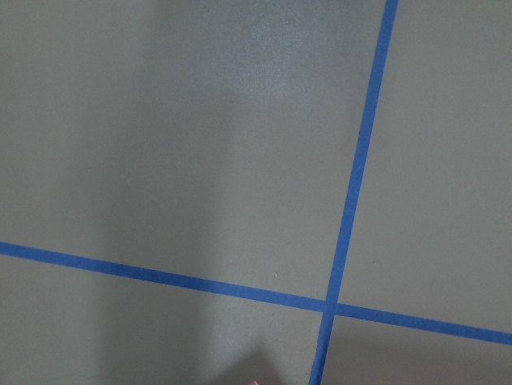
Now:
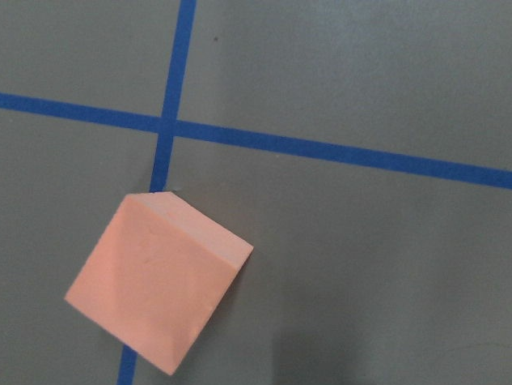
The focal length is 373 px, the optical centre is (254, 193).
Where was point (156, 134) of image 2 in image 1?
out of view
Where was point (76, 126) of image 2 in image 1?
out of view
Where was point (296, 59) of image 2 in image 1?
out of view
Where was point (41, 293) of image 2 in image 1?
out of view
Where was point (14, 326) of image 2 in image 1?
out of view
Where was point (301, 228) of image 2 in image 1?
out of view
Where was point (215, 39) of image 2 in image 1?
out of view
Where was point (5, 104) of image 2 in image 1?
out of view
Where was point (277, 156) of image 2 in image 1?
out of view
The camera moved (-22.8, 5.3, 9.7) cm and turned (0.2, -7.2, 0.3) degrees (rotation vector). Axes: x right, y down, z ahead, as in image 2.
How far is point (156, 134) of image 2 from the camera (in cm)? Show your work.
Match in image 1: out of view, so can't triangulate
Estimated depth ~ 24.1 cm
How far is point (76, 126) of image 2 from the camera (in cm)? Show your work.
Match in image 1: out of view, so can't triangulate
Estimated depth ~ 24.6 cm
